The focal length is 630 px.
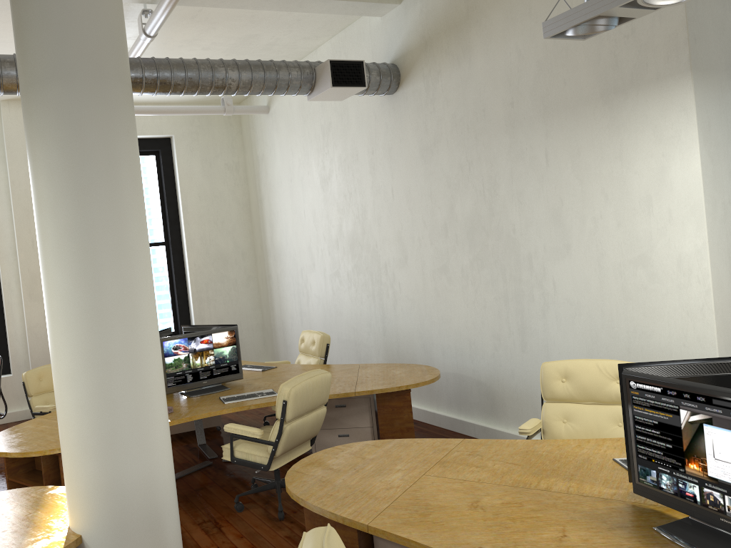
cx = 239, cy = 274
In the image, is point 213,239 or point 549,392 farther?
point 213,239

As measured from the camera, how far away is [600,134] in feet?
14.8

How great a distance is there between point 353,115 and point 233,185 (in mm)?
3221

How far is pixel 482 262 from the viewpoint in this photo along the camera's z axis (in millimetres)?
5713

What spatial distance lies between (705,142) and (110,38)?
3.67m

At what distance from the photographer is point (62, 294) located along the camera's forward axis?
111 inches

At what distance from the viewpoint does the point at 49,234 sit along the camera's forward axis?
2826 mm

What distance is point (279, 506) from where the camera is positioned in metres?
4.55

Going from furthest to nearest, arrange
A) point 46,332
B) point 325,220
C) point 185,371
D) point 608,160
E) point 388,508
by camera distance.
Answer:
point 46,332 → point 325,220 → point 185,371 → point 608,160 → point 388,508

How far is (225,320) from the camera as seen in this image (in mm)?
10104

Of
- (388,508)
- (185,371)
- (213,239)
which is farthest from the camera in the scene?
(213,239)

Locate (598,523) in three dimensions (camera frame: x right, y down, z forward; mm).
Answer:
(1391, 965, 2449)

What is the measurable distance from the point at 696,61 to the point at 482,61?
1773 mm

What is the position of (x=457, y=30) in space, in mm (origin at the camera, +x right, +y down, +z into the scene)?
(1961, -2192, 5691)

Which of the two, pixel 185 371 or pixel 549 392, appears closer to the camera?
pixel 549 392

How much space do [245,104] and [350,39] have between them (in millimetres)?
3074

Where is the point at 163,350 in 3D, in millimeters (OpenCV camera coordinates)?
(-673, 680, 5610)

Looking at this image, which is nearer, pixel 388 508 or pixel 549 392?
pixel 388 508

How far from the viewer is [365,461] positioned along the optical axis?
11.3 ft

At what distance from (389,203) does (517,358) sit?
2.21 m

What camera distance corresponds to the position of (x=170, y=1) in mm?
5067

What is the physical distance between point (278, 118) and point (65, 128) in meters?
6.63

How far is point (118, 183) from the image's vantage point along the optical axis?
9.35 ft
